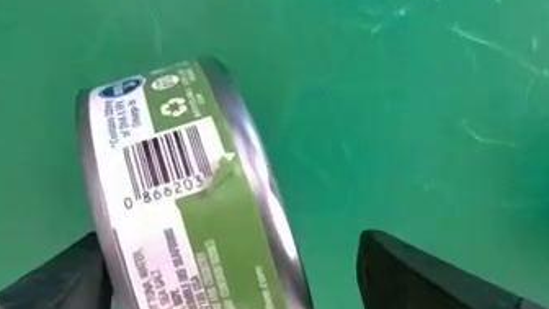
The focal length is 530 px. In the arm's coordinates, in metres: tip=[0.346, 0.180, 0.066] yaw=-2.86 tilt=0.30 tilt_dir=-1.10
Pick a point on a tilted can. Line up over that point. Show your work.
Tilted can: pixel (193, 246)
Spot straight below the gripper: (249, 258)
Error right in the image ≈ -0.010 m
Error up in the image ≈ 0.005 m
Image right, in the arm's axes = (cos(yaw), sin(yaw)) = (cos(-2.86), sin(-2.86)) = (-0.961, -0.278)
Image up, in the arm's axes = (-sin(yaw), cos(yaw)) = (0.278, -0.961)
Move = error right × image right + error up × image up = -0.010 × (-0.961, -0.278) + 0.005 × (0.278, -0.961) = (0.011, -0.002) m
Target = tip + move = (0.346, 0.180) + (0.011, -0.002) = (0.357, 0.178) m
Length of the move = √(0.011² + (-0.002)²) = 0.011 m
Lined up already (within 0.02 m)? 0.011 < 0.02, so yes
